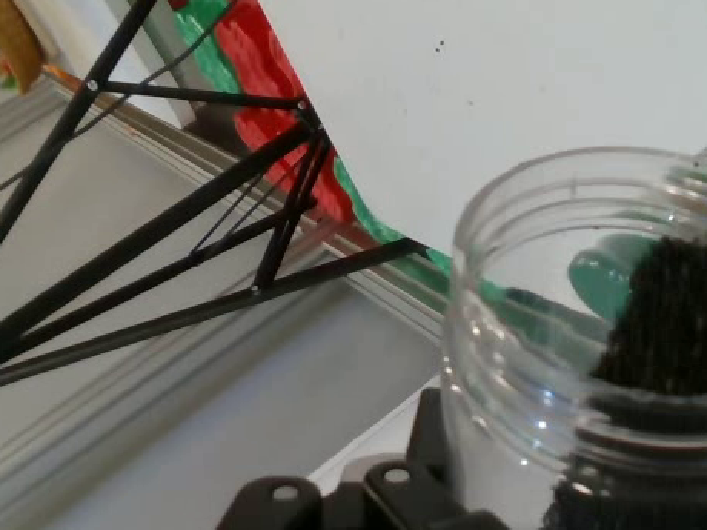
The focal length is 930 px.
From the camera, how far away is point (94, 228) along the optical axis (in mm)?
1784

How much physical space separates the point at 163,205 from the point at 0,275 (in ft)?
1.099

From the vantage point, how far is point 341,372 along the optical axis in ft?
3.407

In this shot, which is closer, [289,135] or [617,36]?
[617,36]

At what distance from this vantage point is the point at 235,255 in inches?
52.06

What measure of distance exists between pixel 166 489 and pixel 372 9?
2.048 ft

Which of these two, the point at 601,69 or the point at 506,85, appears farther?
the point at 506,85

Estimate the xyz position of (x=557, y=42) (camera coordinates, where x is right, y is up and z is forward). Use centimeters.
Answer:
(9.4, 10.4, 42.9)

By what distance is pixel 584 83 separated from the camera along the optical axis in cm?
42.9

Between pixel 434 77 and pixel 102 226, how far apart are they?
1322 mm

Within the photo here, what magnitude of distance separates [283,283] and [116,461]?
387 mm

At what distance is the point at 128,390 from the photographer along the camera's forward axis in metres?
1.090

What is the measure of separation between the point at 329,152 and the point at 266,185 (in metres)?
0.313

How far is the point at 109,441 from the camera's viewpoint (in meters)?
1.087

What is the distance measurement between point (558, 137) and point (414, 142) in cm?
18.2

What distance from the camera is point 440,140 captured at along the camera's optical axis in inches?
23.98

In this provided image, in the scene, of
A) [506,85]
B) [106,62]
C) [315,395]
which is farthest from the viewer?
[315,395]

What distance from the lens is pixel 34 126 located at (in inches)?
104.24

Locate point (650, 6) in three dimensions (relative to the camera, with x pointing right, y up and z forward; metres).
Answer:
(0.116, 0.101, 0.361)

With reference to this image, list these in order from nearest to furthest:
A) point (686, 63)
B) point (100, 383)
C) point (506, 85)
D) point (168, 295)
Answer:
1. point (686, 63)
2. point (506, 85)
3. point (100, 383)
4. point (168, 295)

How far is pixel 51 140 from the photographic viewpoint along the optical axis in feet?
2.740

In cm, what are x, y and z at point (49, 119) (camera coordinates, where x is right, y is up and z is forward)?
(-83.5, 40.4, 264.2)

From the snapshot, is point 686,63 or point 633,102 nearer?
point 686,63
